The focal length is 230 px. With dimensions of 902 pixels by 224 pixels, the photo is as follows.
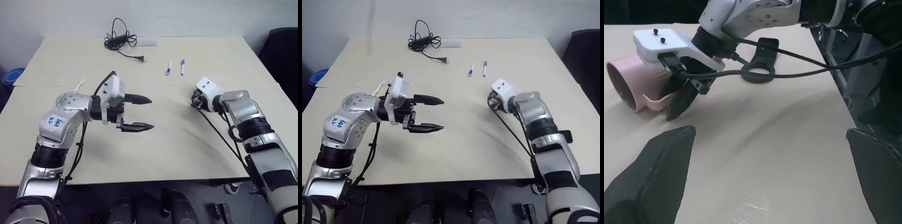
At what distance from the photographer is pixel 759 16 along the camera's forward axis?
0.268 m

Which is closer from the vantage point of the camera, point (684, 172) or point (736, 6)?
point (684, 172)

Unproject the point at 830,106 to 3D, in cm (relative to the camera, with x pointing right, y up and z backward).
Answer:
(12.4, 0.9, -35.7)

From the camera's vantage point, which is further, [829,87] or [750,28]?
[829,87]

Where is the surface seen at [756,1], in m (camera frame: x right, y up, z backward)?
(0.004, 0.119, -0.246)

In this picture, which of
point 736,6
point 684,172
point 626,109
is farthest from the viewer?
point 626,109

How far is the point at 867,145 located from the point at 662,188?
0.240 feet

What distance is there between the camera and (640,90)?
1.048ft

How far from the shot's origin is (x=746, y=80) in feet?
1.395

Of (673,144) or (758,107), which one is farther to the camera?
(758,107)

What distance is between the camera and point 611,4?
85.3cm

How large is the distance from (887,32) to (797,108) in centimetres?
15.4

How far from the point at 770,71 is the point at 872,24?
207 mm

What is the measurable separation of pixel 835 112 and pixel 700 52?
21.5 centimetres

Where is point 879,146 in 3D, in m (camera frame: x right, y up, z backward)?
(0.044, -0.012, -0.076)

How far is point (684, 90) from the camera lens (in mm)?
316

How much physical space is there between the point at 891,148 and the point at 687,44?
253 mm

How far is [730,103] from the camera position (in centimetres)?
36.7

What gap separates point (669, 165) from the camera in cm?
7.2

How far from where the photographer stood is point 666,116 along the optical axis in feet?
1.115

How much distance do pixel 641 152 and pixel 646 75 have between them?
0.280m

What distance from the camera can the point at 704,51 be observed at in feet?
0.961

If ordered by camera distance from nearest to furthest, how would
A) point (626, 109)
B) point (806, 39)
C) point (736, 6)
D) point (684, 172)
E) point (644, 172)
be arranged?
point (644, 172) → point (684, 172) → point (736, 6) → point (626, 109) → point (806, 39)
